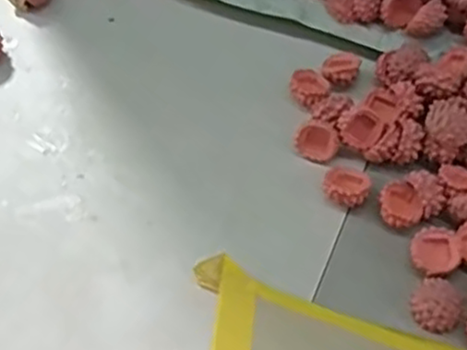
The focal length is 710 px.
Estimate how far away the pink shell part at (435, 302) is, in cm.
27.7
